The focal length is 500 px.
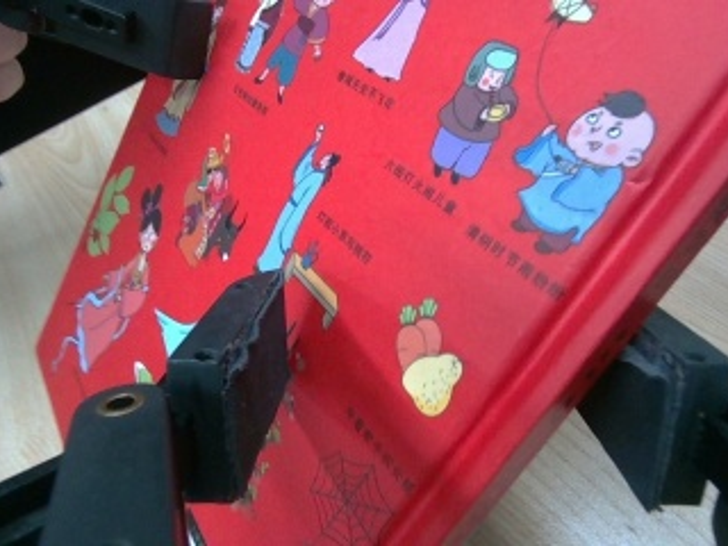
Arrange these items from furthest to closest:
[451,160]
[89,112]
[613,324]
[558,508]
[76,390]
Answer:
[89,112] > [76,390] > [558,508] > [451,160] > [613,324]

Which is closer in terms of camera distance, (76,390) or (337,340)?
(337,340)

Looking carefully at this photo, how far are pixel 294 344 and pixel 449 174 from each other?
48mm

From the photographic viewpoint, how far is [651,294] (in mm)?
62

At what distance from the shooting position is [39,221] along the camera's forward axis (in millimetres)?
282

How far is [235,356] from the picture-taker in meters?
0.070

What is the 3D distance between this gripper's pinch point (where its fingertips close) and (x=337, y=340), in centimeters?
2.2

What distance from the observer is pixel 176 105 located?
0.170 meters

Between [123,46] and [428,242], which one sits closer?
[428,242]

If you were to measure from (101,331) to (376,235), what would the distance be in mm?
128

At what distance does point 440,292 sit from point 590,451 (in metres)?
0.095

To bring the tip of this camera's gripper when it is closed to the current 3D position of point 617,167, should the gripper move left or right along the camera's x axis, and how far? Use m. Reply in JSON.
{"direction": "right", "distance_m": 0.025}

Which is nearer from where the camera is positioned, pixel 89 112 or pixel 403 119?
pixel 403 119

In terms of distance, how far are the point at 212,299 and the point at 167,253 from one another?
0.042 metres

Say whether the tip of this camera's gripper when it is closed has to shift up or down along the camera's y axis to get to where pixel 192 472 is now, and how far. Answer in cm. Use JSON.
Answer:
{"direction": "down", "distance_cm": 2.1}

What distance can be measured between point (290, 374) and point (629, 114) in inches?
2.85

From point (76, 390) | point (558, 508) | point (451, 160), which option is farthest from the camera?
point (76, 390)

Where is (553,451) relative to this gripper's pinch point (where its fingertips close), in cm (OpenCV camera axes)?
(4.6, 4.9, 3.9)

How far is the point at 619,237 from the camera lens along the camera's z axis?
0.231 ft

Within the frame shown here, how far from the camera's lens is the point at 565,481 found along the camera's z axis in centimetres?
14.5

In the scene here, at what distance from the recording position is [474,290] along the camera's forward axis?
0.280ft

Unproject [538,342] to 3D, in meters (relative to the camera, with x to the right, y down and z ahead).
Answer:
(0.024, 0.010, 0.067)

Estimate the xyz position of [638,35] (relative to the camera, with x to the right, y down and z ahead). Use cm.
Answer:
(3.7, -3.2, 6.4)

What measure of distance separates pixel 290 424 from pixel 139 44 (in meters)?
0.116

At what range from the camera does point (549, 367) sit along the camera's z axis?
6.6 cm

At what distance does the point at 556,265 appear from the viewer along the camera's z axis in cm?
7.6

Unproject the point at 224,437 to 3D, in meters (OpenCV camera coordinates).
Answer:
(-0.019, 0.022, 0.067)
